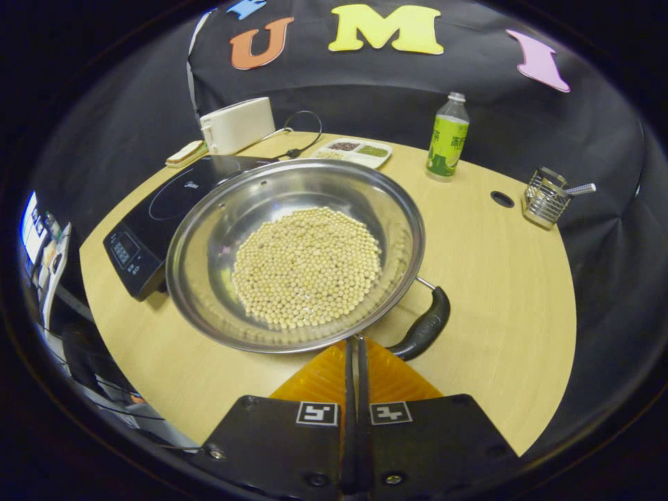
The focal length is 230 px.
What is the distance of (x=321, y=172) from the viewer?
27.3 centimetres

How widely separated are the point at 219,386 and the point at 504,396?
0.953 feet

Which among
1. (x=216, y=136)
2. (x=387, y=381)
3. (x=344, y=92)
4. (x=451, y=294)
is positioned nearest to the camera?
(x=387, y=381)

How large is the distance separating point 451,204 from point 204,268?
15.34 inches

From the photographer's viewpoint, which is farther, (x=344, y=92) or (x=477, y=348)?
(x=344, y=92)

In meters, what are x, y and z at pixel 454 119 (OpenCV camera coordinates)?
(0.204, -0.264, 0.283)

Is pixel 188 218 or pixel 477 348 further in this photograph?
pixel 188 218

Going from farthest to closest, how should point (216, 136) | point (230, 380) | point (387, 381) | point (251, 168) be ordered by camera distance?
point (216, 136) → point (251, 168) → point (230, 380) → point (387, 381)

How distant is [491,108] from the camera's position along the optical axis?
373 millimetres

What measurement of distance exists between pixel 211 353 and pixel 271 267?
0.134 m

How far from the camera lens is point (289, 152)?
483mm

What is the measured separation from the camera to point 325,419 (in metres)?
0.056

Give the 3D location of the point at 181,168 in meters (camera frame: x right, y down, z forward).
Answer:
(-0.483, -0.291, 0.535)

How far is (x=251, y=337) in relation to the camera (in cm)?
15.8

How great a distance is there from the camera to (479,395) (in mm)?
135

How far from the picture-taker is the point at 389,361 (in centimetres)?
10.9

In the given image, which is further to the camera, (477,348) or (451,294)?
(451,294)

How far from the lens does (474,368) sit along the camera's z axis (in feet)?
0.518

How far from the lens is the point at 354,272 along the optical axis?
0.230 meters

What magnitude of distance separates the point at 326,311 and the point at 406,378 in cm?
12.3

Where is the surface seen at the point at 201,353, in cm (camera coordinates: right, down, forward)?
(-15.2, 12.7, 19.3)

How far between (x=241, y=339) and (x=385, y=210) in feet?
0.648

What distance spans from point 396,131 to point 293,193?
51.4 cm
